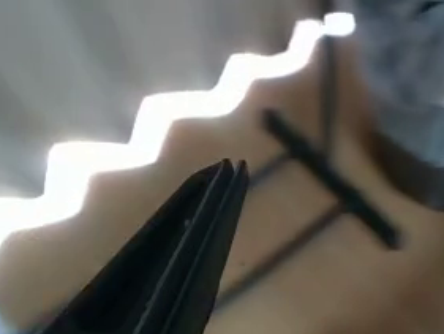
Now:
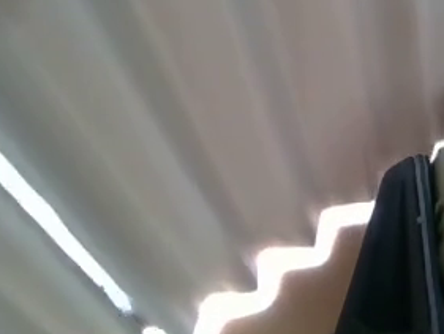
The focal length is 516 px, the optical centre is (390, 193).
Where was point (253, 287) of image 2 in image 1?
[38, 191]
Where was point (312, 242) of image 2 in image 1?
[128, 139]
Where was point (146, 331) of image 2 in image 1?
out of view
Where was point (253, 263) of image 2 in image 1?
[40, 162]
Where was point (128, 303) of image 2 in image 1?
out of view
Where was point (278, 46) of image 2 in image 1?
out of view
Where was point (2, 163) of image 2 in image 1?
out of view
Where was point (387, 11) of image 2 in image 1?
out of view
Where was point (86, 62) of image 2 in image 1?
out of view
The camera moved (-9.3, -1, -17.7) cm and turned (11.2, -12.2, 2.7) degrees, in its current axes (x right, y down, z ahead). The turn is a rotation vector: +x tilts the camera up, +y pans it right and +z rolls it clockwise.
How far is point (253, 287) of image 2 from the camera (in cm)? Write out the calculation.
Same point in image 1: (38, 191)
Lens distortion: small
Without the rotation = (38, 191) rotated by (-11.2, 12.2, -2.7) degrees = (178, 301)
Disparity in x = 178 - 253 = -75 px
Pixels from centre = 178 - 390 = -212 px
Depth = (focal length * move right - pixels from centre * move ahead) / disparity = (516 * (-9.3) - (-212) * (-17.7)) / (-75) = (-4798.8 - 3752.4) / (-75) = -8551.2 / (-75) = 114.0 cm
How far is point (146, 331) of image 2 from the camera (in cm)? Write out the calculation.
Same point in image 1: out of view, so can't triangulate
Estimated depth ~ 101.0 cm
